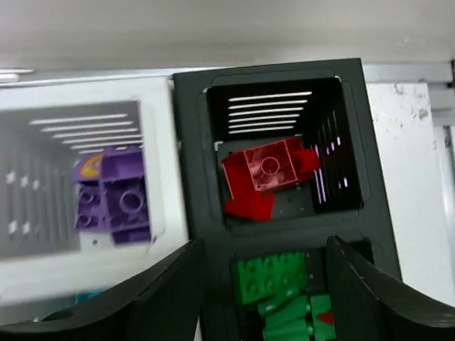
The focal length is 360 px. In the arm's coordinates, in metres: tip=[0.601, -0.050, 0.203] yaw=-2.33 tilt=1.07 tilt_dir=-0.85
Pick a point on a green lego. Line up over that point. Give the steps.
Green lego: pixel (261, 277)
Where the gripper would land: (257, 249)
Offset right in the image: about 0.009 m
Offset up in the image: about -0.016 m
Image right, in the arm's axes = (cos(yaw), sin(yaw)) = (cos(-2.33), sin(-2.33)) = (-0.688, -0.725)
Image up, in the arm's axes = (-sin(yaw), cos(yaw)) = (0.725, -0.688)
Move = offset right * image right + offset up * image up = 0.009 * (-0.688, -0.725) + (-0.016) * (0.725, -0.688) = (-0.018, 0.004) m
New position = tip + move = (0.601, -0.050) + (-0.018, 0.004) = (0.583, -0.046) m
Length of the move = sqrt((-0.018)^2 + 0.004^2) = 0.018 m
Lined up before the move (within 0.02 m)? 0.018 < 0.02, so yes
